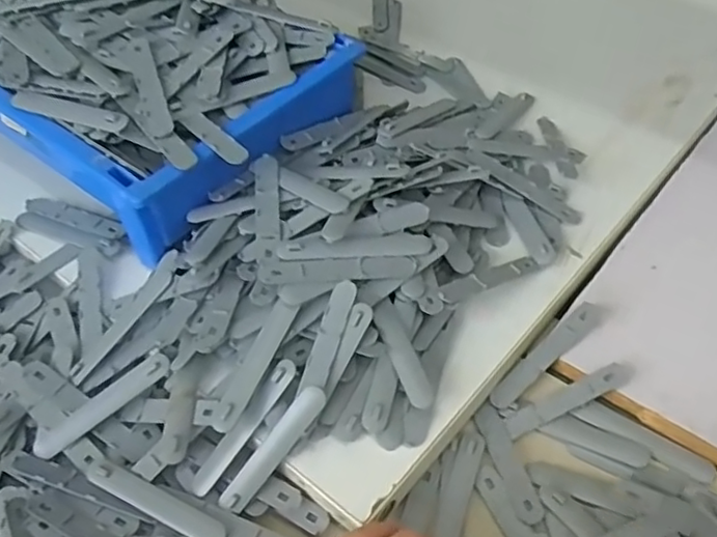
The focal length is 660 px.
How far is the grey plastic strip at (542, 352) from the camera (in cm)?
43.7
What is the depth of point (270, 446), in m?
0.370
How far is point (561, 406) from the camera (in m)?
0.414
